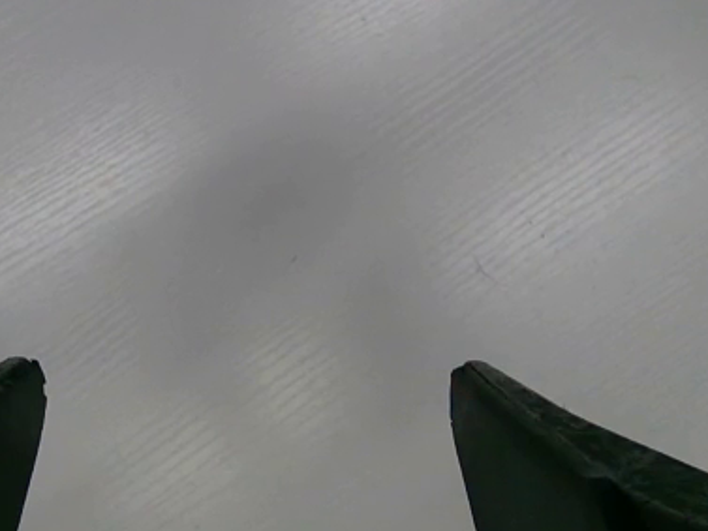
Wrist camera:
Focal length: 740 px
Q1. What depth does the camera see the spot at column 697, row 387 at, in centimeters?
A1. Roughly 36.0 centimeters.

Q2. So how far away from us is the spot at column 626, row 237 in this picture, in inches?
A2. Roughly 13.5 inches.

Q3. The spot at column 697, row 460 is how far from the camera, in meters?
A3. Roughly 0.365 meters.

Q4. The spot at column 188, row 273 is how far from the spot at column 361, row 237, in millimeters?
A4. Roughly 75 millimeters.

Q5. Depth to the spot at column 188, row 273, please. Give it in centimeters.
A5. Roughly 30.2 centimeters.

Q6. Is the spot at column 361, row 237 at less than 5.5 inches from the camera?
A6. No.

